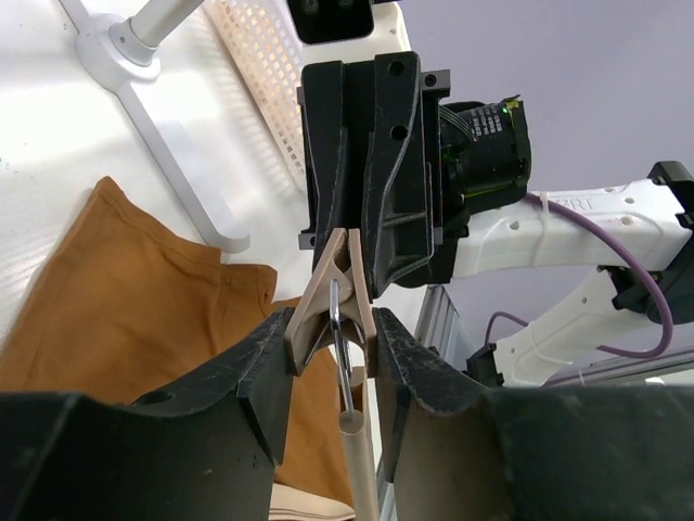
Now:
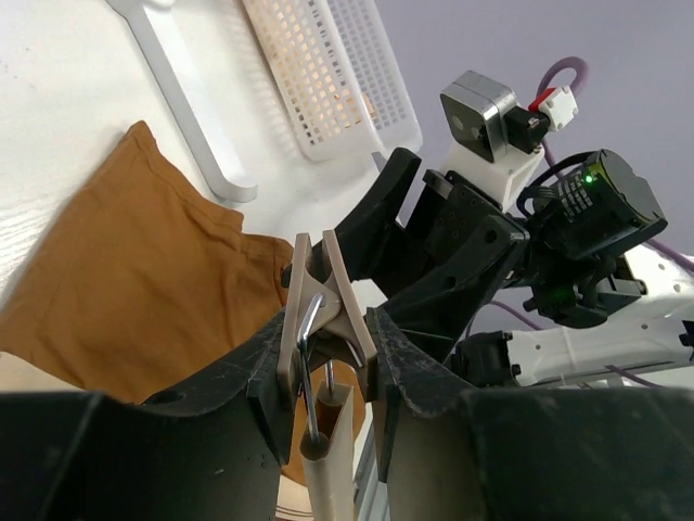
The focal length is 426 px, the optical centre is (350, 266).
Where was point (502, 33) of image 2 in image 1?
[490, 49]
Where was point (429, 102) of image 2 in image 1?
hidden
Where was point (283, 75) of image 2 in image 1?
[273, 118]
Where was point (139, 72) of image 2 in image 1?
[130, 141]
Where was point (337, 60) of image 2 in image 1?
hidden
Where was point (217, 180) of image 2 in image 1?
[210, 234]
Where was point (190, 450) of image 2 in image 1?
on the gripper
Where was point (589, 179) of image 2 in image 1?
moved
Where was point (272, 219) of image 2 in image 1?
[269, 261]
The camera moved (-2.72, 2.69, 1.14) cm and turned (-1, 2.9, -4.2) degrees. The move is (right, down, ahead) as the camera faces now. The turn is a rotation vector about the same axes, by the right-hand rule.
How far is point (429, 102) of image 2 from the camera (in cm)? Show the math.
In image 1: hidden, so can't triangulate
Depth by eye ≈ 74.7 cm
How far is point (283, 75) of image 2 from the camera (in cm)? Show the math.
In image 1: (273, 118)
Lens distortion: small
Without the rotation = (273, 118) rotated by (1, -2.9, 4.2) degrees = (262, 102)
Disparity in y = 102 − 75 = 27 px
Pixels from centre = 102 − 266 = -164 px
Depth = (focal length × move down − pixels from centre × move ahead) ÷ disparity = (426 × 2.69 − (-164) × 1.14) ÷ 27 = (1145.94 − (-186.96)) ÷ 27 = 1332.9 ÷ 27 = 49.4 cm
